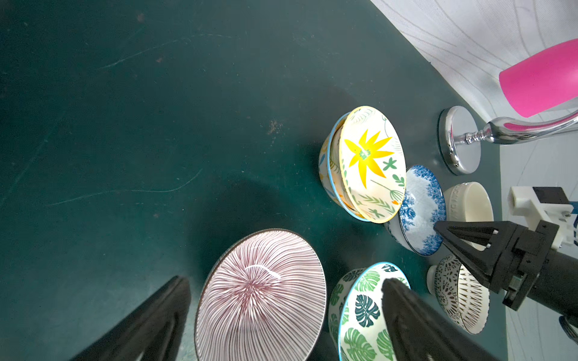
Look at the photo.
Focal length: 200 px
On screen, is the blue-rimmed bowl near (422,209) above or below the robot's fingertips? The blue-rimmed bowl near (422,209) appears above the robot's fingertips in the image.
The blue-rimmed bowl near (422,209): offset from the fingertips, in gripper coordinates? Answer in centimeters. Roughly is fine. Shift 20 centimeters right, 9 centimeters down and 18 centimeters forward.
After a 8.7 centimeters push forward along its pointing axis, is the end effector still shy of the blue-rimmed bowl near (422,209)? Yes
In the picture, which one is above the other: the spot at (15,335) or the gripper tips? In the picture, the gripper tips are above the spot at (15,335).
